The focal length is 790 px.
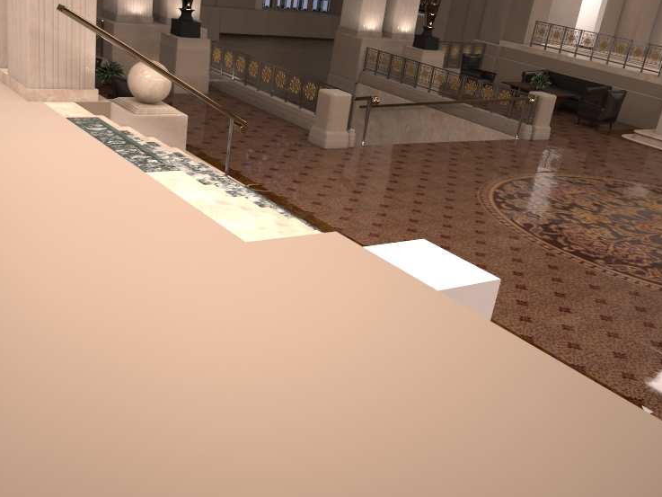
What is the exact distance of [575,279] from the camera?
8358mm

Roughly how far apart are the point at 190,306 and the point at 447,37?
20055 millimetres

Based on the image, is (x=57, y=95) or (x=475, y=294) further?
(x=57, y=95)

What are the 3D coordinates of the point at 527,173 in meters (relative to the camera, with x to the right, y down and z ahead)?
(3.04, -1.14, 12.53)

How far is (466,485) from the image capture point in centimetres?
310

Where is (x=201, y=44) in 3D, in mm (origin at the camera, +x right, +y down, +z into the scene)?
(-2321, -3632, 14400)

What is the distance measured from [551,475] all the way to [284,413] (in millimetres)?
1144

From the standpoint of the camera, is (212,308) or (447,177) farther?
(447,177)

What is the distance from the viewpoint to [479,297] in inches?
224

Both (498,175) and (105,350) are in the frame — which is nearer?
(105,350)

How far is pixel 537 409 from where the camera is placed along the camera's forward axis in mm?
3756

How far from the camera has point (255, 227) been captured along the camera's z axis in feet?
18.2

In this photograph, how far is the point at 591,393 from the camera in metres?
3.99

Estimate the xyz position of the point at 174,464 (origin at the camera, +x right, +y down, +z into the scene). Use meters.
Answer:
(-0.60, 0.82, 2.94)

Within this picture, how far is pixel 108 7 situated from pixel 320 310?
12559mm

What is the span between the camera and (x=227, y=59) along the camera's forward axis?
15.1 meters

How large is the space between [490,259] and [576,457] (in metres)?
5.25

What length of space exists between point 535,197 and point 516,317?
14.6 ft

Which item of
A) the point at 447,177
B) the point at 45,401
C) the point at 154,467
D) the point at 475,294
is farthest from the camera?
the point at 447,177

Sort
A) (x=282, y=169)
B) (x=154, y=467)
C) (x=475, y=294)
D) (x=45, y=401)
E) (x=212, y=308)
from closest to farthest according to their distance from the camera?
(x=154, y=467) → (x=45, y=401) → (x=212, y=308) → (x=475, y=294) → (x=282, y=169)

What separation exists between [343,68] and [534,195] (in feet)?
28.3

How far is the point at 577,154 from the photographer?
1445 cm

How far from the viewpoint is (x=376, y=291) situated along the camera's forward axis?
15.8 feet
